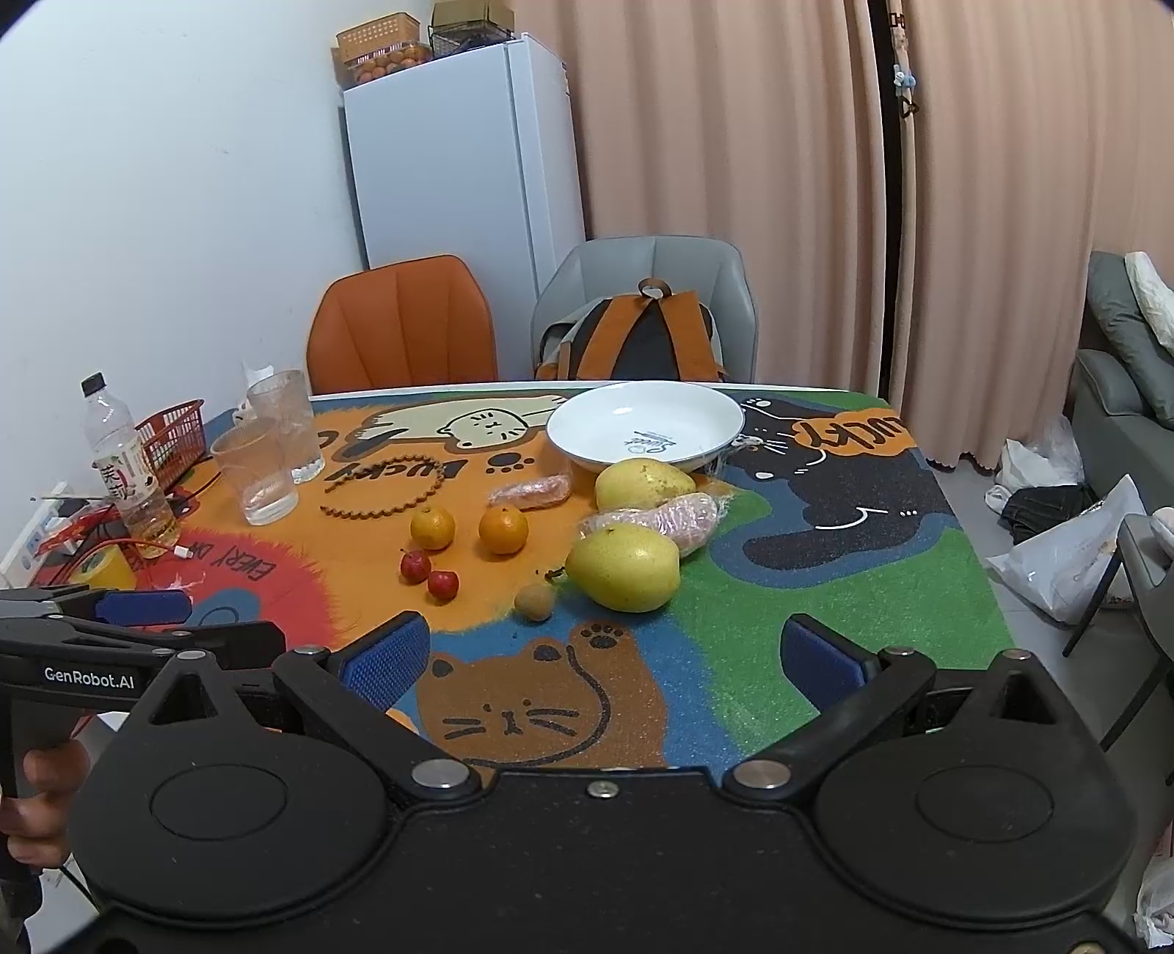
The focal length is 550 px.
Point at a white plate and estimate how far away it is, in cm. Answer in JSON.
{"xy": [674, 422], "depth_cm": 61.7}
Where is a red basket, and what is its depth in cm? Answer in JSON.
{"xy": [161, 432], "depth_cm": 59.2}
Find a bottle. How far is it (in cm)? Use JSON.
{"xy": [152, 518], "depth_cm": 47.6}
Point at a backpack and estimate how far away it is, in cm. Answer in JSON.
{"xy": [642, 336], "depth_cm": 98.7}
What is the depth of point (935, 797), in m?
0.046
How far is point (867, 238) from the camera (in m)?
1.450
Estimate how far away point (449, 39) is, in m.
1.024
